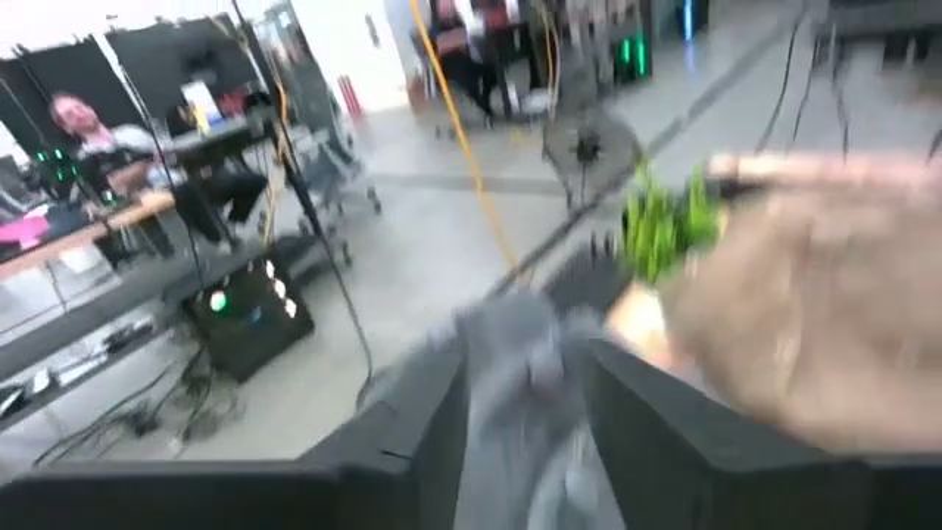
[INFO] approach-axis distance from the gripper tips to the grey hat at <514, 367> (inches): 3.2
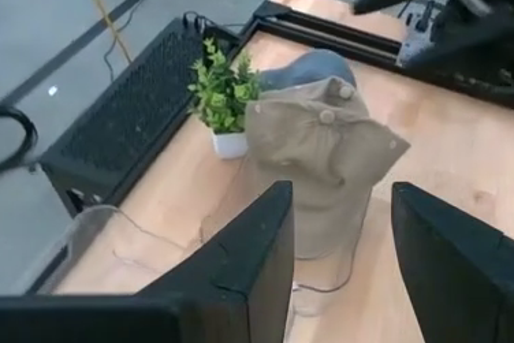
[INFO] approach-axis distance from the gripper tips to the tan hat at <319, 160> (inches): 13.0
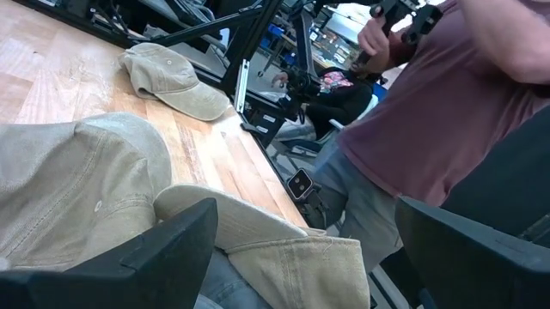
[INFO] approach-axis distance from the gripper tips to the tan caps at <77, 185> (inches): 3.9
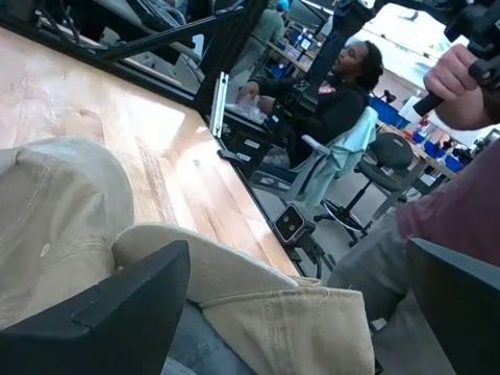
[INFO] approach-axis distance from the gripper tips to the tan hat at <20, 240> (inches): 3.7
